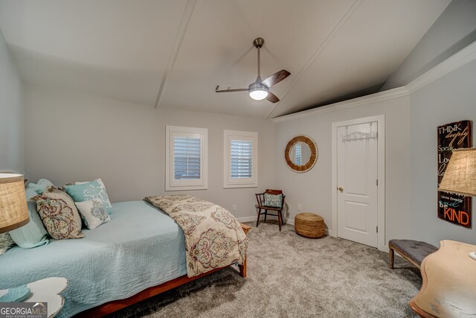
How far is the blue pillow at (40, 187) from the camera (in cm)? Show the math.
Edge pixels: (28, 189), (51, 181)
Actual size ≈ 25.3 cm
Apparent size = sqrt((51 - 28)^2 + (189 - 181)^2) = 24 px
Focal length ≈ 200 px
Depth = focal length * actual size / apparent size = 200 * 25.3 / 24 = 210.8 cm
